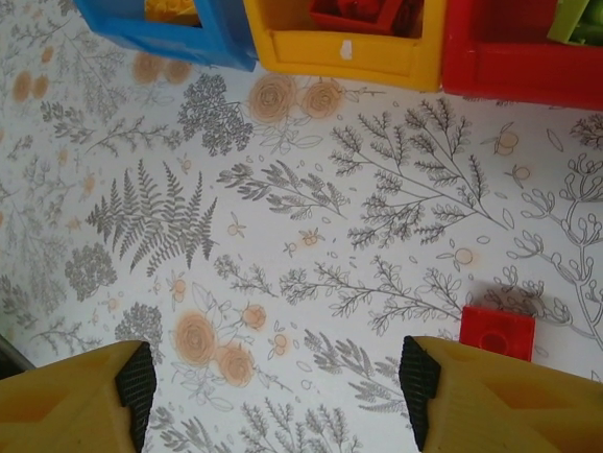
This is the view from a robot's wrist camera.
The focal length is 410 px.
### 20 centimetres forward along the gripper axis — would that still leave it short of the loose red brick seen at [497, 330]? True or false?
false

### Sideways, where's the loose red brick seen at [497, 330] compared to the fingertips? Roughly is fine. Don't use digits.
eleven centimetres right

